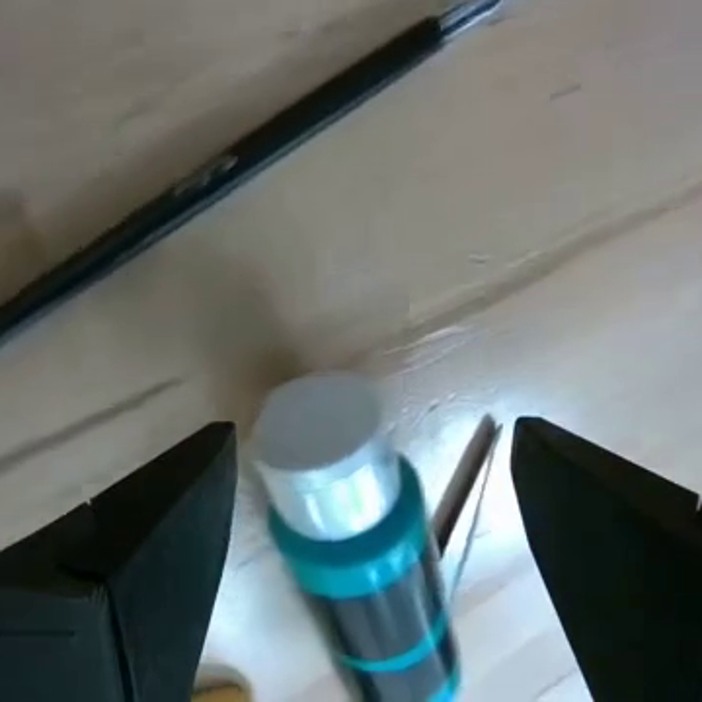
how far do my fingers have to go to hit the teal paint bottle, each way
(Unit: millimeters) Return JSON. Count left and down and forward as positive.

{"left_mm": 8, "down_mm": 14, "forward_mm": 2}

